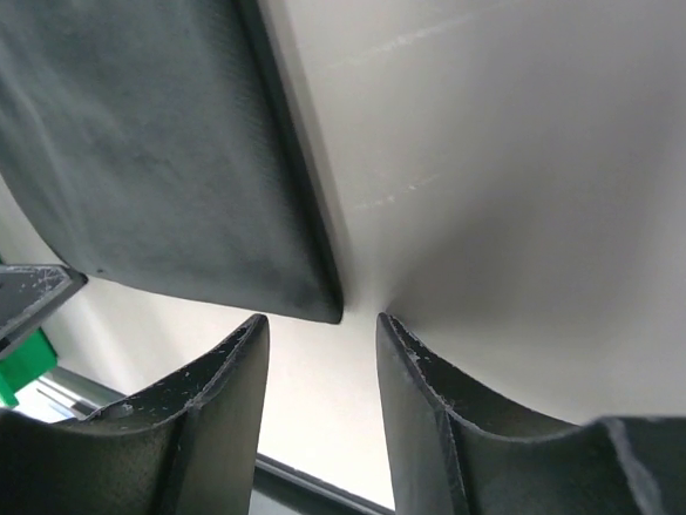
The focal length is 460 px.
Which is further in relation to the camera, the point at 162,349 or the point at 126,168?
the point at 162,349

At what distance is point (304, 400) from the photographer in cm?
20.4

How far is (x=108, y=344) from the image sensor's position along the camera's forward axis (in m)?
0.35

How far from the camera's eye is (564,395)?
0.396 ft

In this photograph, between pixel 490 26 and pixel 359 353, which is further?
pixel 359 353

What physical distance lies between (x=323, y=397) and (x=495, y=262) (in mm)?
108

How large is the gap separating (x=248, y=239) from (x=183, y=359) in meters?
0.14

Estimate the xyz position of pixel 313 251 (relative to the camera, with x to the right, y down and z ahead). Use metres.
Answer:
(-0.010, -0.002, 0.149)

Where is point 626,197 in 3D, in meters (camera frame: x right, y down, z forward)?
(0.056, -0.012, 0.091)

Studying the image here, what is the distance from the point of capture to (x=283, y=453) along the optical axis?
0.803 feet

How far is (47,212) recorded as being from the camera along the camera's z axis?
0.28 meters

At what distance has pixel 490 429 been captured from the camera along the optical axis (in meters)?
0.06

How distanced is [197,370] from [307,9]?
90 millimetres

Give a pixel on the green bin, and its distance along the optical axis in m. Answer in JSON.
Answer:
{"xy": [12, 367], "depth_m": 0.446}

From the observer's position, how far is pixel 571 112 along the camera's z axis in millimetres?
90

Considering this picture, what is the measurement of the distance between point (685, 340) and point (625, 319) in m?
0.01

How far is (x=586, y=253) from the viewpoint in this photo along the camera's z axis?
101 millimetres

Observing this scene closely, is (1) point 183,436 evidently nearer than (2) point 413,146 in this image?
Yes
